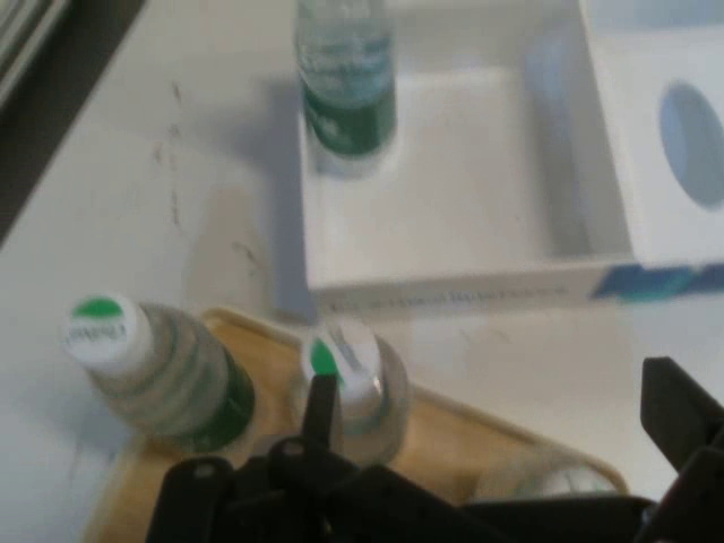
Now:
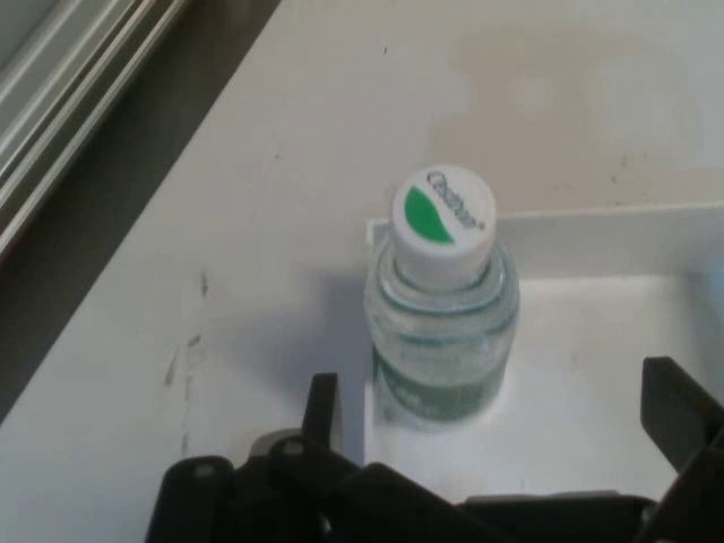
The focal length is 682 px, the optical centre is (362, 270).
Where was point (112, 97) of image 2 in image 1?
out of view
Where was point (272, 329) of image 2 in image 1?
[231, 120]
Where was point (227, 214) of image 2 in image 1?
[190, 42]
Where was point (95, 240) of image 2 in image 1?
[83, 78]
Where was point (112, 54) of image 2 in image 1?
out of view
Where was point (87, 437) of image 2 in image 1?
[100, 198]
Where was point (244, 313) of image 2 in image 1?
[210, 111]
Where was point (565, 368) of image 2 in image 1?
[441, 131]
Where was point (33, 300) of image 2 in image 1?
[38, 125]
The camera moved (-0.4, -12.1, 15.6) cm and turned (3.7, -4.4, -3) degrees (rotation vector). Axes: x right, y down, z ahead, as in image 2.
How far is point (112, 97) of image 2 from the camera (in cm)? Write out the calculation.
Match in image 1: out of view, so can't triangulate
Depth by eye: about 54.3 cm
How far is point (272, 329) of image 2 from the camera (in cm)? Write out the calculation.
Match in image 1: (231, 120)
Lens distortion: small
Corrected for the turn = (231, 120) rotated by (-3.7, 4.4, 3) degrees = (293, 162)
Parallax in y = 162 - 329 = -167 px
Pixels from centre = 162 - 270 = -108 px
Depth = (focal length * move down - pixels from centre * move ahead) / parallax = (682 * (-12.1) - (-108) * 15.6) / (-167) = (-8252.2 - (-1684.8)) / (-167) = -6567.4 / (-167) = 39.3 cm
